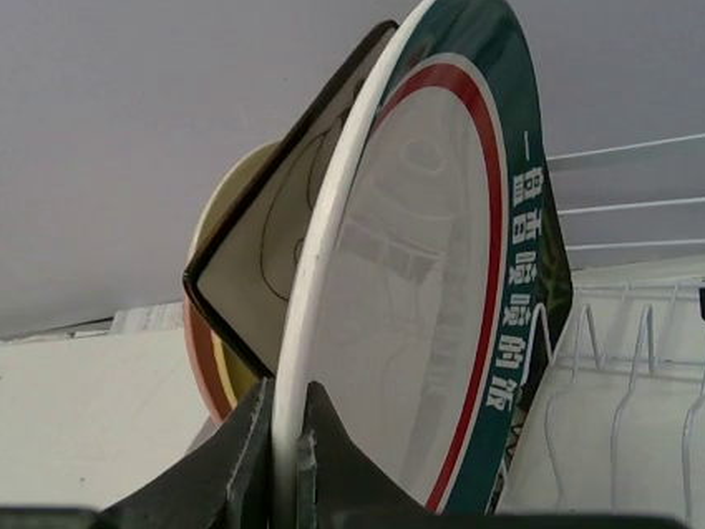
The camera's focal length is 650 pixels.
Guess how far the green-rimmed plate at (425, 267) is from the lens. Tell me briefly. That's 8.7in.
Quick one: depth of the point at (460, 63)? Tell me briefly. Its depth is about 7.5in.
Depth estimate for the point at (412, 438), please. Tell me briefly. 8.8in, roughly.
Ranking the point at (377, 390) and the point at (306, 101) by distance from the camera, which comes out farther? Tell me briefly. That's the point at (306, 101).
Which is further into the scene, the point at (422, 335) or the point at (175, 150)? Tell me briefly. It would be the point at (175, 150).
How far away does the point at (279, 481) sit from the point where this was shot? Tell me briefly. About 4.1in from the camera.
